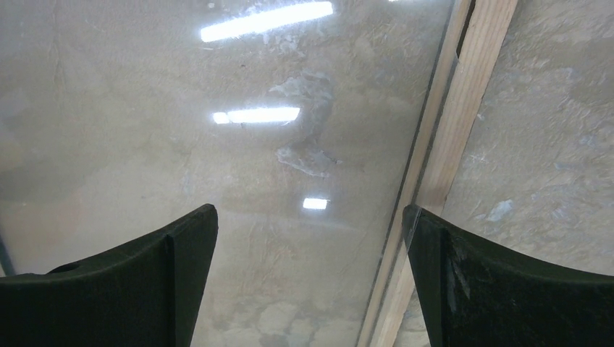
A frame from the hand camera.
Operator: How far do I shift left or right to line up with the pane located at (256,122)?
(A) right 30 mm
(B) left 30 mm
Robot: (B) left 30 mm
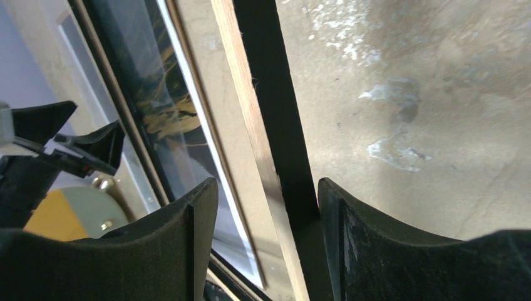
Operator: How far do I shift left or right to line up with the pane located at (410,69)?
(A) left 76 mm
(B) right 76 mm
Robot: (B) right 76 mm
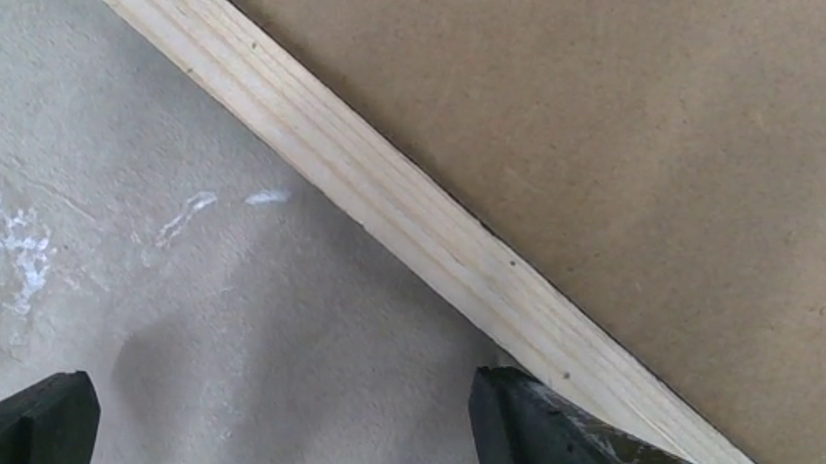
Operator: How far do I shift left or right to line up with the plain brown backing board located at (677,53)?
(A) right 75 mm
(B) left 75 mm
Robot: (A) right 75 mm
